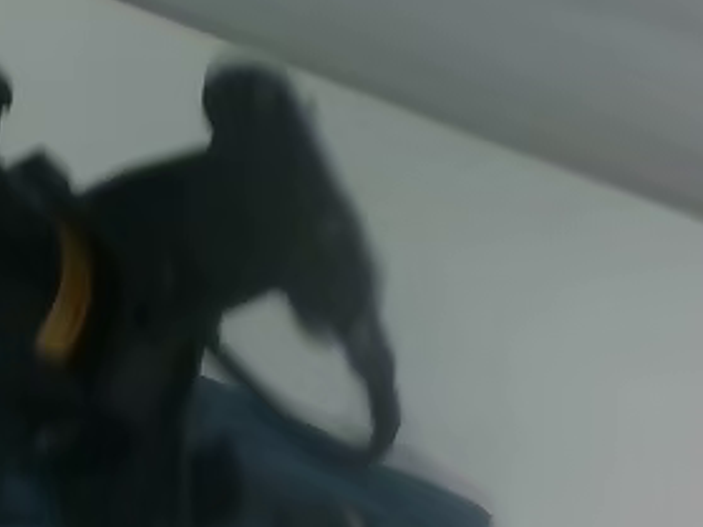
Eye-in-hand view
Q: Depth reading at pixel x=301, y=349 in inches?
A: 27.6 inches
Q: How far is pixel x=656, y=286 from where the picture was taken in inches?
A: 28.1 inches
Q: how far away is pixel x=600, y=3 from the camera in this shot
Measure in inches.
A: 29.2 inches
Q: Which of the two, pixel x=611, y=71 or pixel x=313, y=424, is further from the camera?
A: pixel x=611, y=71
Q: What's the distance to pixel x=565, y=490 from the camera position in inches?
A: 26.4 inches
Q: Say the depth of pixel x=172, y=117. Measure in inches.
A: 30.1 inches
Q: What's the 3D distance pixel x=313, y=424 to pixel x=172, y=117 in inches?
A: 7.2 inches
